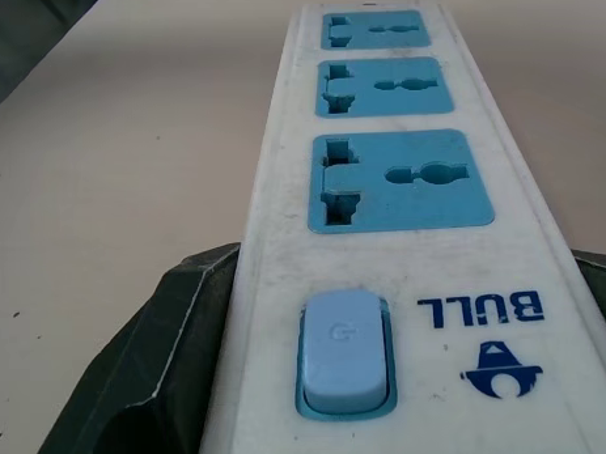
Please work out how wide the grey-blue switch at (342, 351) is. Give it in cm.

1.1 cm

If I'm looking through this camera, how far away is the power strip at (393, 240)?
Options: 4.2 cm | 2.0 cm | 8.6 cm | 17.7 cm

8.6 cm

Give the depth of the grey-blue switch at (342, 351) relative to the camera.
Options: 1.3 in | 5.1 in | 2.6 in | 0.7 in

2.6 in

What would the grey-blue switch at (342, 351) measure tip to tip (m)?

0.017 m

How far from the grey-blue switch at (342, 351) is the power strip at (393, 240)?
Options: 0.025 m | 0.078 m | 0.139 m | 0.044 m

0.025 m

